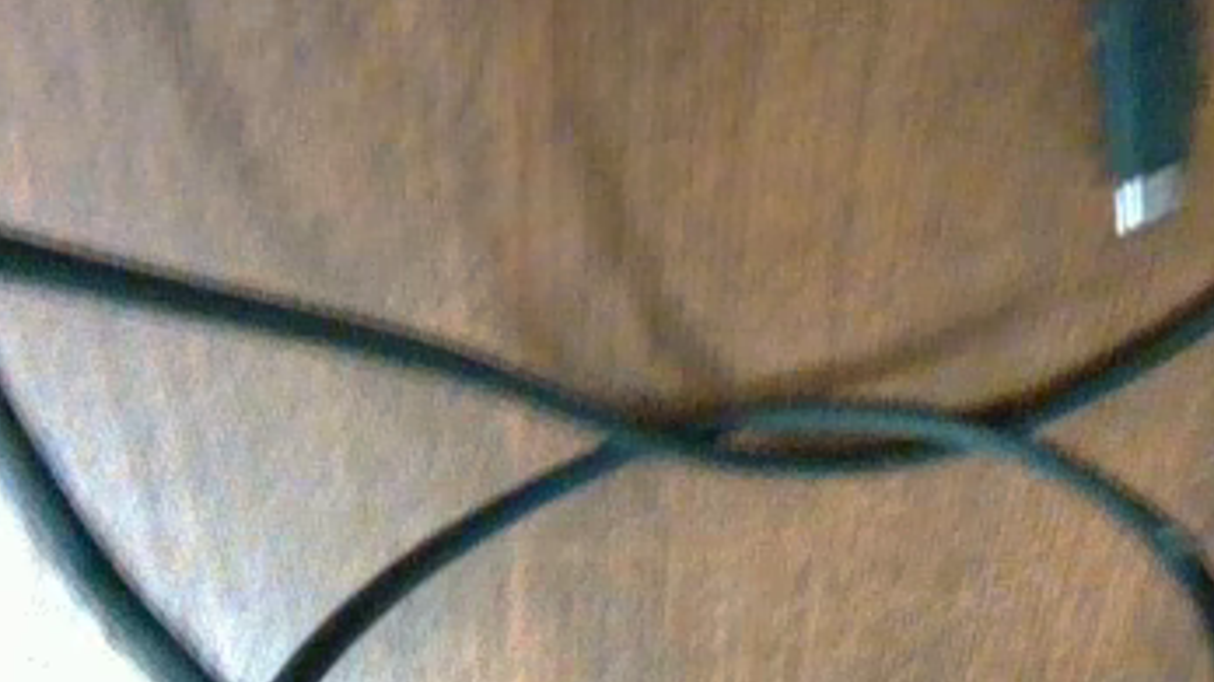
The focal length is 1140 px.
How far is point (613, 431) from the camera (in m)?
0.149
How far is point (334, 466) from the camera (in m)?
0.151
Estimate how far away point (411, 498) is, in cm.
15.4
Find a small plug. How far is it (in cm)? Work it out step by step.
Location: (1149, 71)
Endpoints: (1098, 23), (1189, 15)
Apparent span = sqrt((1189 - 1098)^2 + (23 - 15)^2) = 91 px
Real span: about 1.2 cm
Depth = focal length * real span / apparent span = 1140 * 1.2 / 91 = 15.0 cm
